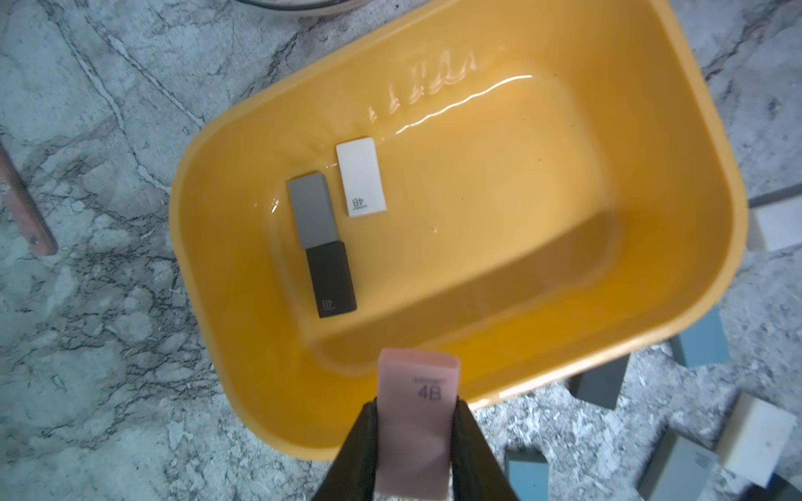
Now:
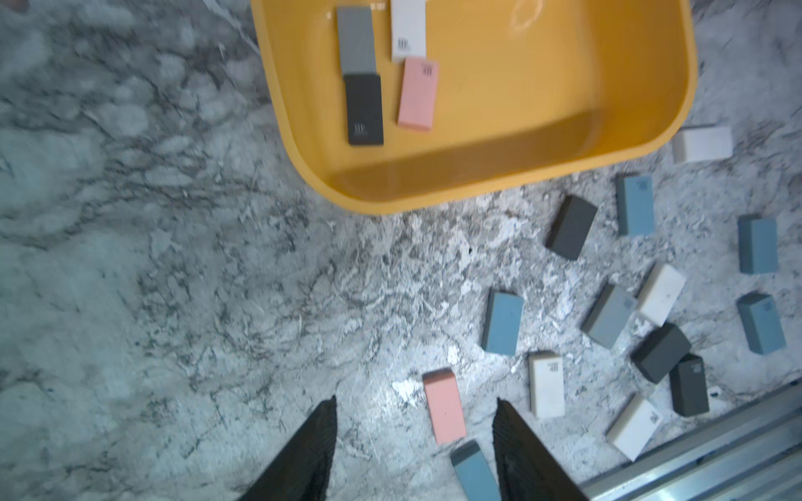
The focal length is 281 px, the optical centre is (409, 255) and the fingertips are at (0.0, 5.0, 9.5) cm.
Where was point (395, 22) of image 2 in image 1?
[346, 185]
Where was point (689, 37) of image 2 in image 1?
[723, 152]
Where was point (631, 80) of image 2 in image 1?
[652, 185]
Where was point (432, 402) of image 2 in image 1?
out of view
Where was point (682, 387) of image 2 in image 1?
out of view
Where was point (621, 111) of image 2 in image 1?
[645, 221]
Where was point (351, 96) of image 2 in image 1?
[315, 271]
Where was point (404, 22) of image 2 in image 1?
[356, 183]
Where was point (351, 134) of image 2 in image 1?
[320, 310]
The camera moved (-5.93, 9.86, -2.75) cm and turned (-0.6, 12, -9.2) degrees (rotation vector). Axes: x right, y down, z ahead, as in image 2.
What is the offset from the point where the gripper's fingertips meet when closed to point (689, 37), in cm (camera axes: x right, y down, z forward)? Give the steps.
In image 1: (723, 152)
Lens distortion: small
Without the rotation = (723, 152) rotated by (0.6, -12, 9.2) degrees = (625, 206)
Parallax in y = 206 − 37 = 169 px
Pixels from centre = 206 − 255 = -49 px
Depth = (focal length × move down − pixels from centre × move ahead) ÷ parallax = (281 × 9.86 − (-49) × (-2.75)) ÷ 169 = (2770.66 − 134.75) ÷ 169 = 2635.91 ÷ 169 = 15.6 cm
Right of the camera ≈ 15.6 cm
Down from the camera ≈ -11.5 cm
From the fingertips = (right, down, depth) − fingertips = (15.6, -11.5, 15.6) − (0.0, 5.0, 9.5) = (15.6, -16.5, 6.1) cm
Between the fingers? no
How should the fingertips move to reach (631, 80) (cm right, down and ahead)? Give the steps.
In image 1: (652, 185)
Lens distortion: small
Without the rotation = (652, 185) rotated by (0.6, -12, 9.2) degrees = (571, 222)
Parallax in y = 222 − 80 = 142 px
Pixels from centre = 222 − 255 = -33 px
Depth = (focal length × move down − pixels from centre × move ahead) ÷ parallax = (281 × 9.86 − (-33) × (-2.75)) ÷ 142 = (2770.66 − 90.75) ÷ 142 = 2679.91 ÷ 142 = 18.9 cm
Right of the camera ≈ 15.0 cm
Down from the camera ≈ -11.1 cm
From the fingertips = (right, down, depth) − fingertips = (15.0, -11.1, 18.9) − (0.0, 5.0, 9.5) = (15.0, -16.1, 9.4) cm
Between the fingers? no
